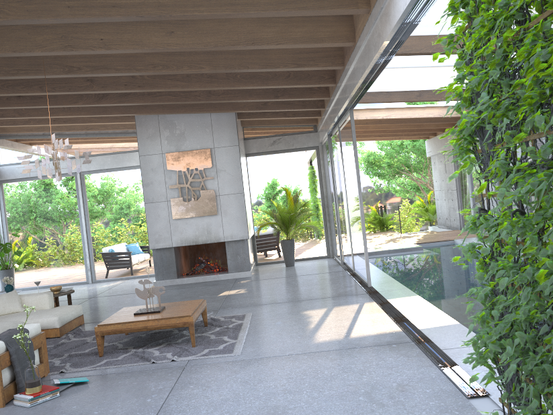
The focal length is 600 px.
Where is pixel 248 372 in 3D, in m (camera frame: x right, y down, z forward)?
(-0.24, 1.42, 5.14)

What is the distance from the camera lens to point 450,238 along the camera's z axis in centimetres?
1564

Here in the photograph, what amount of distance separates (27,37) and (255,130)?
7802 millimetres

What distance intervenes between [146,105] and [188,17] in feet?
19.8

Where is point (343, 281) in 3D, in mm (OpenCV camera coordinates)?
(1121, 1247, 10033)

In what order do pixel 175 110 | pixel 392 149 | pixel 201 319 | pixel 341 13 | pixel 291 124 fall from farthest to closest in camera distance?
pixel 392 149 → pixel 291 124 → pixel 175 110 → pixel 201 319 → pixel 341 13

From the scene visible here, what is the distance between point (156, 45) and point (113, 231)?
828 cm

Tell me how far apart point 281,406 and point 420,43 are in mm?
6207

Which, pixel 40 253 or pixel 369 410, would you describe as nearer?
pixel 369 410

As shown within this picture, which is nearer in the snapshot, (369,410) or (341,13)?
(369,410)

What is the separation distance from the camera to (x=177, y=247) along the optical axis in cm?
1262

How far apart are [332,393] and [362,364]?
0.75m

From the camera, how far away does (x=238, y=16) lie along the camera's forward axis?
5706mm

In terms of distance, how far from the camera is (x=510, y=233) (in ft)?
8.45

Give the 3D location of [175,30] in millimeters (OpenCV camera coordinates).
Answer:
(-1144, -2006, 6790)

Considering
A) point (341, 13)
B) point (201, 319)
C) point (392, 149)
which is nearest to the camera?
point (341, 13)

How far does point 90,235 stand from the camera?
14.3 m

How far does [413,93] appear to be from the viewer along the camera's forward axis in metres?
12.9

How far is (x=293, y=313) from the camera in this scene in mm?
7611

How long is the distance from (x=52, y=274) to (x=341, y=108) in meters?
8.83

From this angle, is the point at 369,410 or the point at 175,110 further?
the point at 175,110

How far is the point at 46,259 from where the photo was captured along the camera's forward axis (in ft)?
47.0

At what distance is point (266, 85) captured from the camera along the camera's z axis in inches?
360
